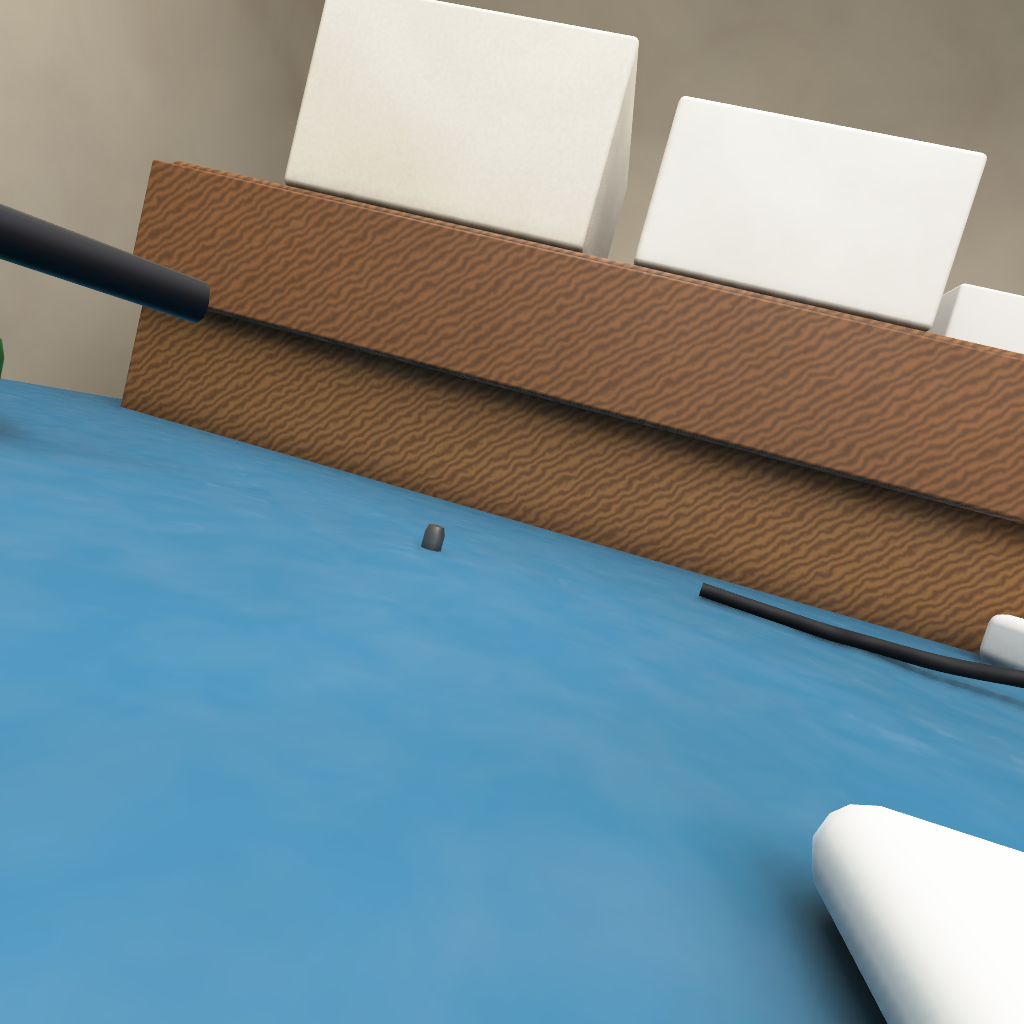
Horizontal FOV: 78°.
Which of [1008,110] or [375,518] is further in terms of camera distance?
[1008,110]

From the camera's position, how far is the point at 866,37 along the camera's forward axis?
172.5 cm

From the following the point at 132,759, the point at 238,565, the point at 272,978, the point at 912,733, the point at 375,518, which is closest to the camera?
the point at 272,978

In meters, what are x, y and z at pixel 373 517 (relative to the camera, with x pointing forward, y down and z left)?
(0.549, 0.005, 0.122)

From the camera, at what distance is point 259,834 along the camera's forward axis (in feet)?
0.40

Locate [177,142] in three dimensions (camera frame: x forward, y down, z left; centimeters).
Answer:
(144.3, -85.3, 77.2)

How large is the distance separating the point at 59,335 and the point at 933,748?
1579 millimetres

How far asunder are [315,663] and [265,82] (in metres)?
1.98

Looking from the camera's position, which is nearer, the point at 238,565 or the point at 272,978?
the point at 272,978

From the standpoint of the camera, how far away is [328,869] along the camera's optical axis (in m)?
0.12

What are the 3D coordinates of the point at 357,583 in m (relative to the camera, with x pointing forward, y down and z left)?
(0.322, 0.037, 0.080)

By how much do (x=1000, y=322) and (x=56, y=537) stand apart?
116.4 cm

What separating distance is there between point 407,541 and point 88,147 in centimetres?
130.4

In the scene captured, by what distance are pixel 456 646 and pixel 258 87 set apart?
192.8 centimetres

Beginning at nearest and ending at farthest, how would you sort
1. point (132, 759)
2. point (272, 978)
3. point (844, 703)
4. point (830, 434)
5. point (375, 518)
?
point (272, 978) < point (132, 759) < point (844, 703) < point (375, 518) < point (830, 434)

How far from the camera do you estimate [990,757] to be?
12.67 inches

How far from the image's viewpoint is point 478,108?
0.84 m

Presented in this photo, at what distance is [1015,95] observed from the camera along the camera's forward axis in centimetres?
168.0

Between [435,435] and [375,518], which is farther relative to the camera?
[435,435]

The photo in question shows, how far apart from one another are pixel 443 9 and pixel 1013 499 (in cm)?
95.5

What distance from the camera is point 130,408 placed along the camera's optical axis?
93.6 cm

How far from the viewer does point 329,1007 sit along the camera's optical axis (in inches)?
3.58

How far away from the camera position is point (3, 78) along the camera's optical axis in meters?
1.05
